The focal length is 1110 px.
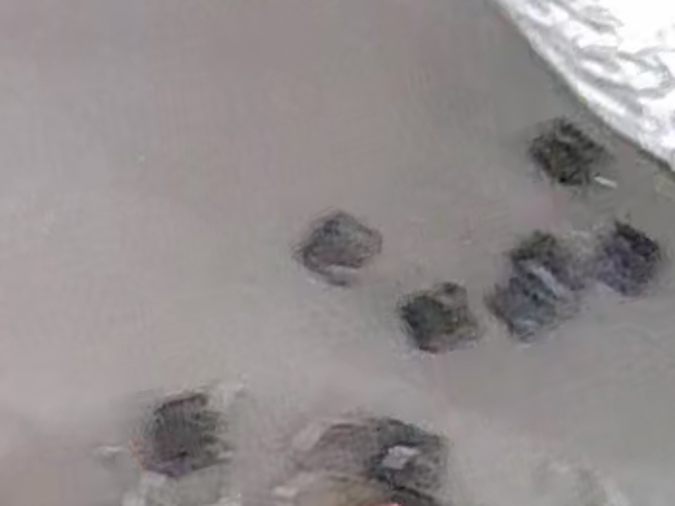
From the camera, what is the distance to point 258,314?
53.7 cm

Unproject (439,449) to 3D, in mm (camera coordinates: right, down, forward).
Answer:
(47, 90, 509)

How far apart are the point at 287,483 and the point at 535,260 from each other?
6.61 inches

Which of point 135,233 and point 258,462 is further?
point 135,233

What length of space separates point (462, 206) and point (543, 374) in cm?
9.7

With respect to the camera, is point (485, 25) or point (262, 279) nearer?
point (262, 279)

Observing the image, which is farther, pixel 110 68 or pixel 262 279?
pixel 110 68

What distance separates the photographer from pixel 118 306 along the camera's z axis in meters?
0.544

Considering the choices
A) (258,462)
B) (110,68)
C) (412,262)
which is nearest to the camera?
(258,462)

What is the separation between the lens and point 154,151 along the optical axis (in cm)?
58.8

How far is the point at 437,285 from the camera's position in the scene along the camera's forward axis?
21.50 inches

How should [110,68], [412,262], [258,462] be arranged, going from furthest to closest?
1. [110,68]
2. [412,262]
3. [258,462]

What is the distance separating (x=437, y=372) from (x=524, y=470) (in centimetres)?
6.1

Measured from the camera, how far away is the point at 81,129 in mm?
592

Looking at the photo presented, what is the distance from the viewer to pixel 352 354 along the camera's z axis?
0.529m

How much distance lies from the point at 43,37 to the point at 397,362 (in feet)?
0.898

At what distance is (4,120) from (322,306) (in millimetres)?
203

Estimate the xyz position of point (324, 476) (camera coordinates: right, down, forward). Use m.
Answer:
(-0.006, 0.101, 0.499)

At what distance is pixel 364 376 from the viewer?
1.719 ft

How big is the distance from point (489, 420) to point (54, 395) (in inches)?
8.03

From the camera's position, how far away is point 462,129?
59.1 centimetres

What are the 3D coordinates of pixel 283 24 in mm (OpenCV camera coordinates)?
(-30, -128, 620)

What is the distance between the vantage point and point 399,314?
21.28 inches
